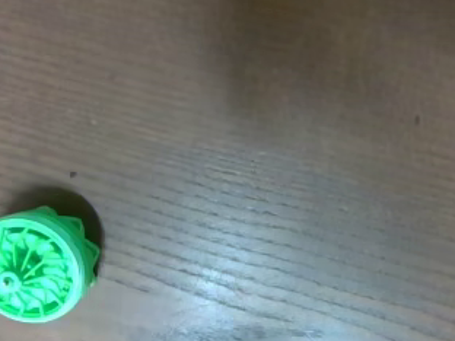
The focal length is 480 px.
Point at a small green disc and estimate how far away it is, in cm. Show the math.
Pixel: (34, 255)
Edges: (2, 217), (66, 312)
Apparent size = √((66 − 2)² + (312 − 217)²) = 115 px
Actual size ≈ 5.1 cm
Distance from the camera = focal length × actual size / apparent size = 480 × 5.1 / 115 = 21.3 cm
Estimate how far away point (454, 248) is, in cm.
23.4
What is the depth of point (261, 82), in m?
0.215
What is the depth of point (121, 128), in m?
0.220
